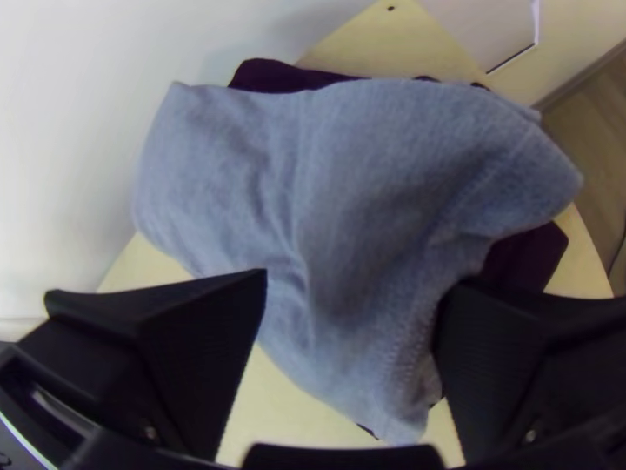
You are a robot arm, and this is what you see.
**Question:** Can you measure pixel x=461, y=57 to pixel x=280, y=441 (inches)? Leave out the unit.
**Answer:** 15.3

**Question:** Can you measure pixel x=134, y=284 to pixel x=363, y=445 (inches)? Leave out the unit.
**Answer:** 18.0

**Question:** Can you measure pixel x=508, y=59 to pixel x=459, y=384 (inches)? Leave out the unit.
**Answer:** 26.8

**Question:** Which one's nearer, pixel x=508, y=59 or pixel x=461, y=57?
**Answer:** pixel x=461, y=57

